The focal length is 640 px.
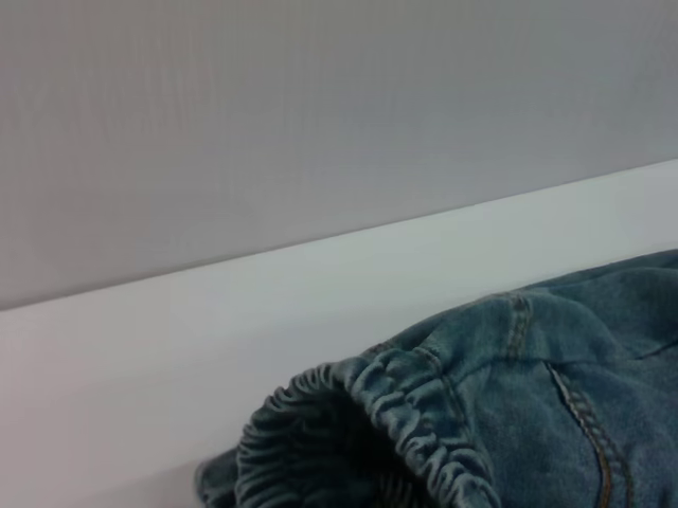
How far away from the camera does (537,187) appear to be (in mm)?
384

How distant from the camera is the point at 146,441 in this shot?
251mm

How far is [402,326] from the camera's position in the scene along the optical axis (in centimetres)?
30.1

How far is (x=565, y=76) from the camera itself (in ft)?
1.091

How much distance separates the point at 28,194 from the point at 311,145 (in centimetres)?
12.1

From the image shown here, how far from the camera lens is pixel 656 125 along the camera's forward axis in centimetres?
39.0

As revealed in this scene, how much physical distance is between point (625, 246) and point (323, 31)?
205 mm

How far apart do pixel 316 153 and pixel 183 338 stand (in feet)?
0.341

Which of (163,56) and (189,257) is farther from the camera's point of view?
(189,257)

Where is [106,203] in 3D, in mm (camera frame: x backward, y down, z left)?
(-278, -23, 97)

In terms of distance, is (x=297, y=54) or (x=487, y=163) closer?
(x=297, y=54)

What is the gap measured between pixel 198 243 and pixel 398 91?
119 mm

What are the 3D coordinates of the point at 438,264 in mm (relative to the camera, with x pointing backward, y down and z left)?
(-333, 4, -55)

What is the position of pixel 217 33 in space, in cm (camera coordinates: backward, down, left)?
(-24.6, -8.5, 4.3)

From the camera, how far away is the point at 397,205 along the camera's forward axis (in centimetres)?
34.9

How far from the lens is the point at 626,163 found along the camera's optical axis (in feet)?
1.324

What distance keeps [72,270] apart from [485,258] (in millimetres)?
203

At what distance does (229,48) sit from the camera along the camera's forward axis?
9.89 inches

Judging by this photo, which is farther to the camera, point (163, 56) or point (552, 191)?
point (552, 191)

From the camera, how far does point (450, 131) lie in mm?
327

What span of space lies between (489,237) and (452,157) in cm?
4.9
